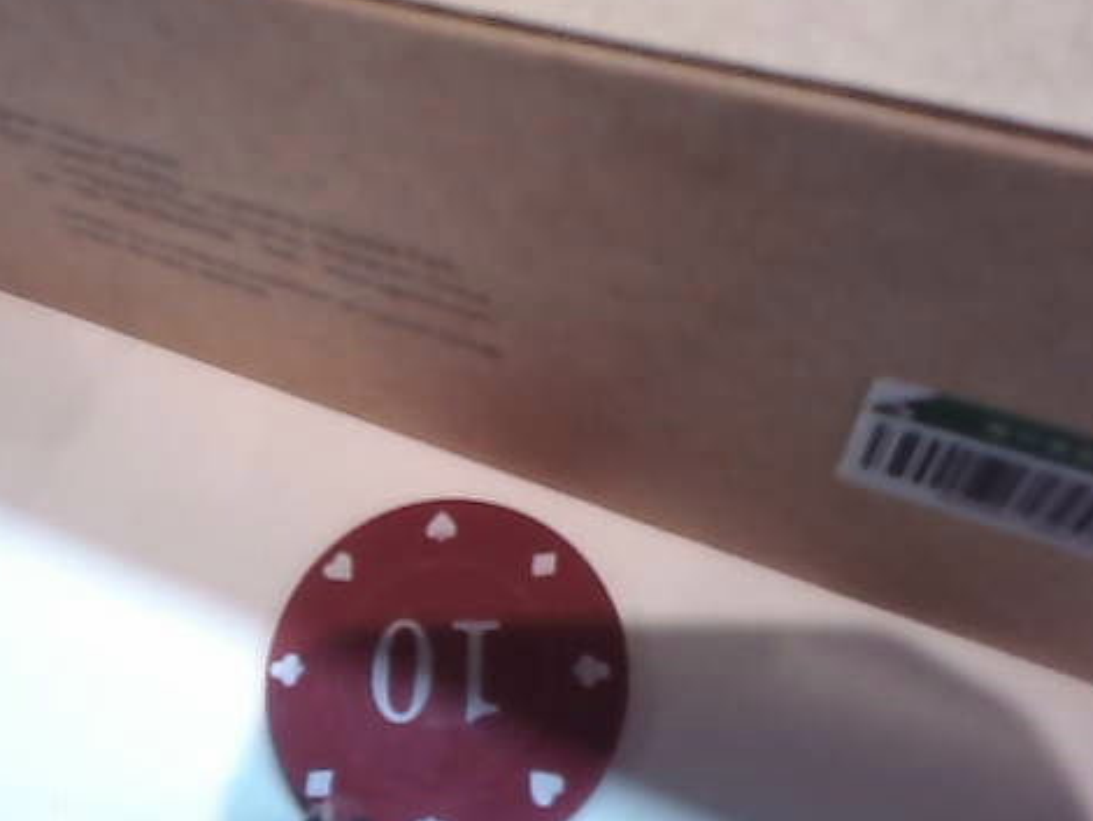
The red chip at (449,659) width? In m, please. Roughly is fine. About 0.04m, judging by the image.
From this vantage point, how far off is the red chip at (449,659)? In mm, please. About 113mm from the camera.
